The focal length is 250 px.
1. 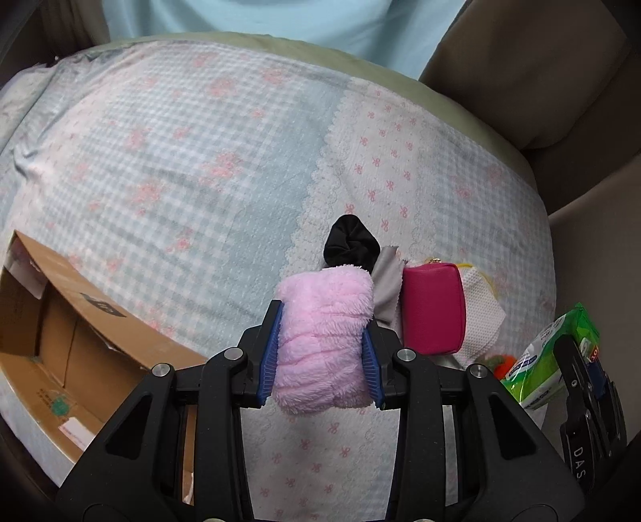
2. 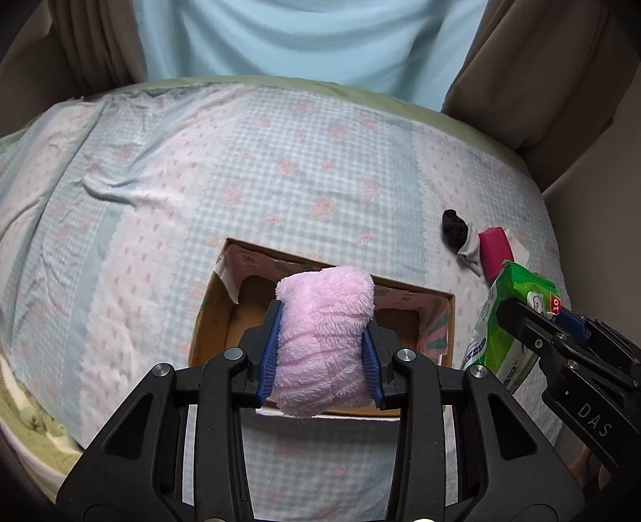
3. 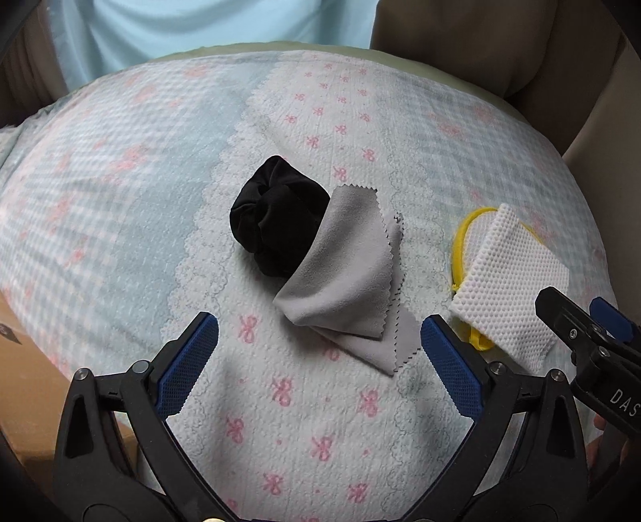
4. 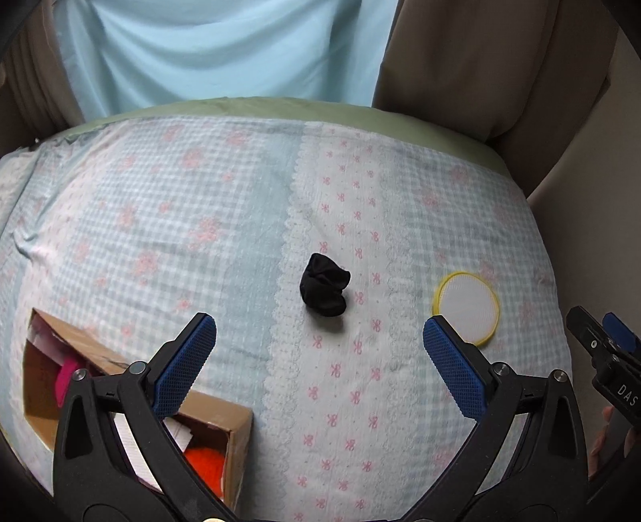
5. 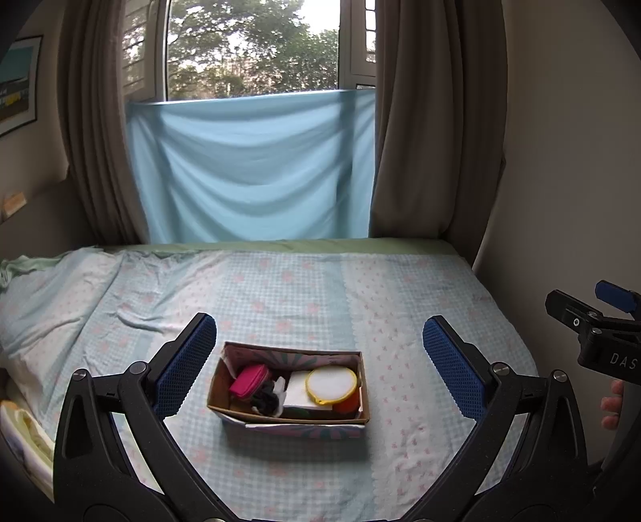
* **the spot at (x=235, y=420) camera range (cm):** 36.7
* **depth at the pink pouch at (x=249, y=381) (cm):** 47.7
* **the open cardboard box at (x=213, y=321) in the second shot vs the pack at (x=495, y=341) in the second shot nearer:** pack
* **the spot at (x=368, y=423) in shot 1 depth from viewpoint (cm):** 22.5
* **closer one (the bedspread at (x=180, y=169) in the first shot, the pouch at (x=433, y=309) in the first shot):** pouch
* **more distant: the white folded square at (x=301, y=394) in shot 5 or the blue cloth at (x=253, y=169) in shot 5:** blue cloth
